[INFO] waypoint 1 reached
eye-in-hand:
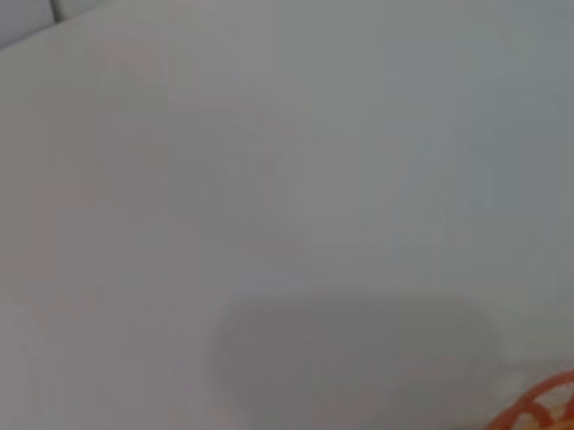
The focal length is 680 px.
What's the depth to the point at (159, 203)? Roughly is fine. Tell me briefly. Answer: 29 cm, roughly.
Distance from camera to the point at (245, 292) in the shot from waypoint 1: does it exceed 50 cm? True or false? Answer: false
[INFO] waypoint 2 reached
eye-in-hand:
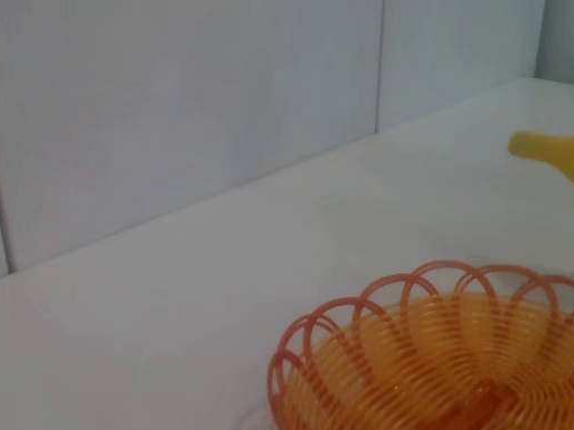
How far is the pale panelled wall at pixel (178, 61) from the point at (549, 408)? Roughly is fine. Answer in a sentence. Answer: I'd say 32 cm.
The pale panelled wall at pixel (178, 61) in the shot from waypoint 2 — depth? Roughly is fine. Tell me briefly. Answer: Somewhere near 48 cm.
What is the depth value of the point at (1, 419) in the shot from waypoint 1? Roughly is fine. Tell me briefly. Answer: 23 cm or so.
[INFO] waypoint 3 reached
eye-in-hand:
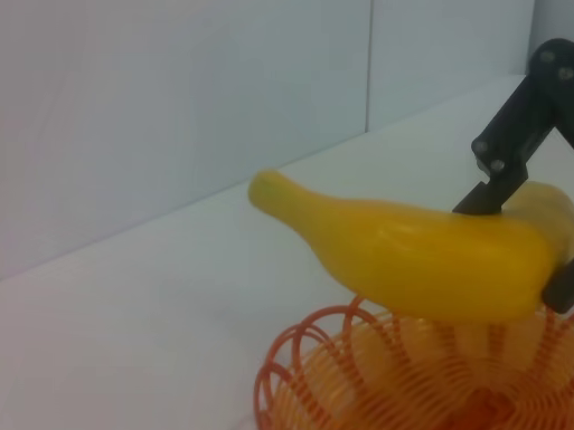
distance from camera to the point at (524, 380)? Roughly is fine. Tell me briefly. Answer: About 32 cm.
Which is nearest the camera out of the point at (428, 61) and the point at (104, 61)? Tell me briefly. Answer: The point at (104, 61), by the look of it.
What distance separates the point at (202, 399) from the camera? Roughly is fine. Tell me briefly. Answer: 33 cm.
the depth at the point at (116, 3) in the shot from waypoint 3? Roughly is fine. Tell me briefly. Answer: Looks like 43 cm.
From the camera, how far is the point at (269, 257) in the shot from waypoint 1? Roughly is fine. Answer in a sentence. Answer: I'd say 27 cm.
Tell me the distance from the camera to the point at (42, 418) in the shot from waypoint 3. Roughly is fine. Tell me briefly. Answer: Roughly 32 cm.
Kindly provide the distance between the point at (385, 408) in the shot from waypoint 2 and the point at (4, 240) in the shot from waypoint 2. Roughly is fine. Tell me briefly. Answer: ~26 cm
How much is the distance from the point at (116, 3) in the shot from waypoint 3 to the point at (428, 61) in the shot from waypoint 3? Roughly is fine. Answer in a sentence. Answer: They're about 40 cm apart.
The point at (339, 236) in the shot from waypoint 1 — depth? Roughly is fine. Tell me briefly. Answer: 28 cm.
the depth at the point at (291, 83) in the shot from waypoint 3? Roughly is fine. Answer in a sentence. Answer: I'd say 57 cm.
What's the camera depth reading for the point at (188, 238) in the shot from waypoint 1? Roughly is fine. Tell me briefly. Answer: 28 cm from the camera.
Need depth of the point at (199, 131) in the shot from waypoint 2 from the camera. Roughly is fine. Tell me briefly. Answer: Roughly 51 cm.
